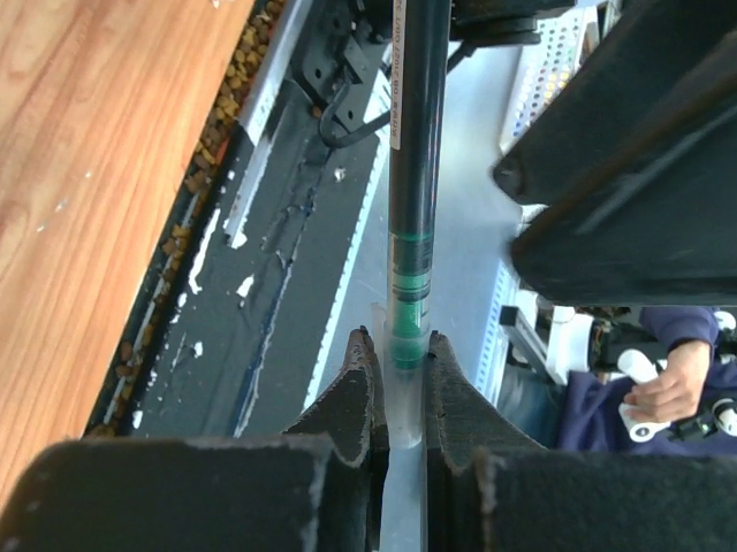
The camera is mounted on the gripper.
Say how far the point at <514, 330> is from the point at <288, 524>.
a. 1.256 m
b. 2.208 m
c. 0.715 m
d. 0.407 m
c
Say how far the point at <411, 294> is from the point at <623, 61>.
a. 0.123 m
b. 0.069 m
b
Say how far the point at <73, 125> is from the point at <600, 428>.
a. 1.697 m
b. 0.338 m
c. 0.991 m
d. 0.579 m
c
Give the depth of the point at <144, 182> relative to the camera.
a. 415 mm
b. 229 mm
b
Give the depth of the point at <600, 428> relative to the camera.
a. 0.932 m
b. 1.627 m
a
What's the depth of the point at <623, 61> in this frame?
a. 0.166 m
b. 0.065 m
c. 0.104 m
c
